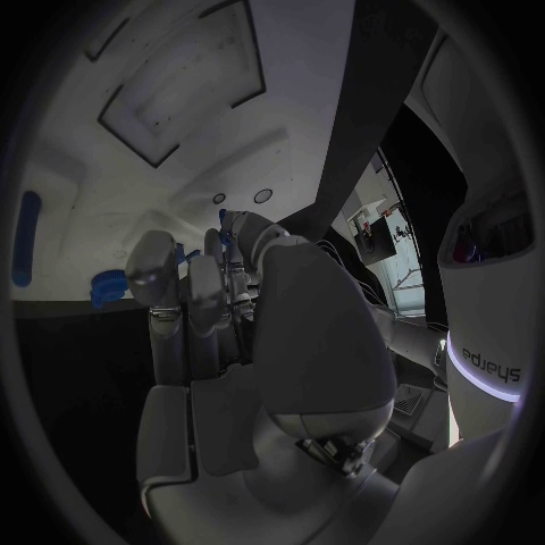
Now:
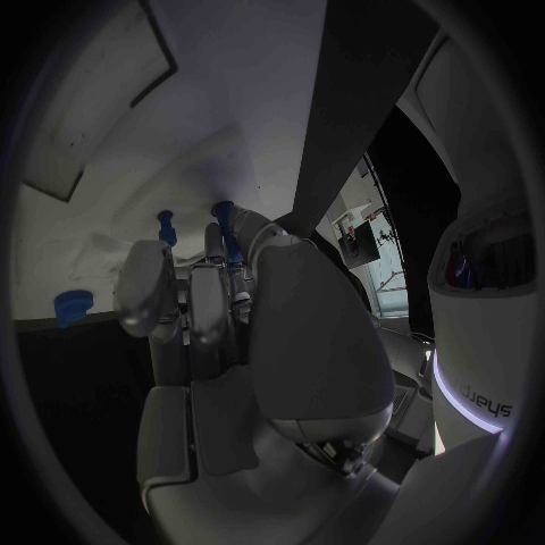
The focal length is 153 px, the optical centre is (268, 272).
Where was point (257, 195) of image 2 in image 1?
[290, 186]
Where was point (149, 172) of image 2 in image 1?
[216, 159]
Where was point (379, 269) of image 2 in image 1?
[396, 266]
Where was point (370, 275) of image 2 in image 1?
[386, 272]
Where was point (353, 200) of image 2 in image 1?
[368, 196]
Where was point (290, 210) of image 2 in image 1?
[312, 202]
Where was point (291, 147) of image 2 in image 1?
[319, 146]
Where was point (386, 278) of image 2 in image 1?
[403, 276]
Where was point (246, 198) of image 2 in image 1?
[281, 188]
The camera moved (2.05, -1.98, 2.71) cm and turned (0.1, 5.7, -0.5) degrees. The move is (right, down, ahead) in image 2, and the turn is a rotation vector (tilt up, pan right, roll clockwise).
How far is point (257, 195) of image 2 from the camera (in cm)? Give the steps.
In image 1: (290, 186)
Lens distortion: too large to triangulate
Estimated depth: about 14.5 cm
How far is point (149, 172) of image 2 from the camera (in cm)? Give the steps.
In image 1: (216, 159)
Lens distortion: too large to triangulate
Estimated depth: about 6.3 cm
